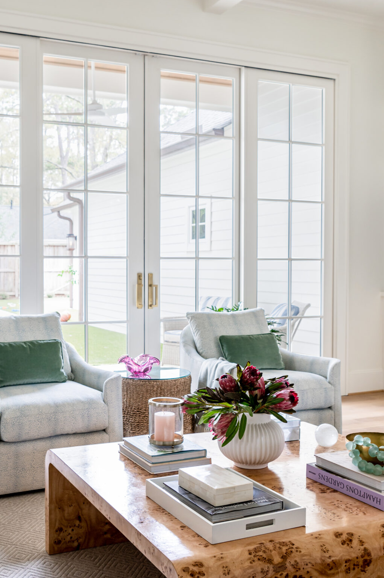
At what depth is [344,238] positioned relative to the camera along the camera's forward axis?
5238mm

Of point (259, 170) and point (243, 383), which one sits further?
point (259, 170)

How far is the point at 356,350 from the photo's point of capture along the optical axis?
534cm

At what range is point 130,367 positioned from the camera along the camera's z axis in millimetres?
3476

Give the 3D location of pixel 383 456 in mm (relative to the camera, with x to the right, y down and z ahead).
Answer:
(525, 463, 1813)

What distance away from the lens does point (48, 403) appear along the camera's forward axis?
287 centimetres

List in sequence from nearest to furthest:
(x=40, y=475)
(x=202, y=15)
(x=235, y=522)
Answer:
(x=235, y=522) → (x=40, y=475) → (x=202, y=15)

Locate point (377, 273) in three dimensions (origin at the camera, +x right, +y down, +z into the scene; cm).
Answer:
(153, -13, 545)

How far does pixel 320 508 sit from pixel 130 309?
2886 mm

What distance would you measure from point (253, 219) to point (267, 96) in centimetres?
94

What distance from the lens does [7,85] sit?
13.3 ft

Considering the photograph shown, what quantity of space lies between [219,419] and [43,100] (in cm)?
295

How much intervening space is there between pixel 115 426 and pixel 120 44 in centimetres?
263

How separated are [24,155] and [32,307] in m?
0.99

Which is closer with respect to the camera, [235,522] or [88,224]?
[235,522]

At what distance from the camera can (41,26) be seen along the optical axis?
404cm

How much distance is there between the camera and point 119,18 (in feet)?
14.1

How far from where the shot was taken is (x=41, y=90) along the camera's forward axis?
13.6ft

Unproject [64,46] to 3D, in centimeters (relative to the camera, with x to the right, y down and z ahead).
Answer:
(-85, -160, 418)

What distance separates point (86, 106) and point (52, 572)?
3078mm

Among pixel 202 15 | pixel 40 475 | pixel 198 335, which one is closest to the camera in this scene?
pixel 40 475

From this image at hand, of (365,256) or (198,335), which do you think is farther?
(365,256)

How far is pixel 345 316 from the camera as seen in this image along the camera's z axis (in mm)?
5240
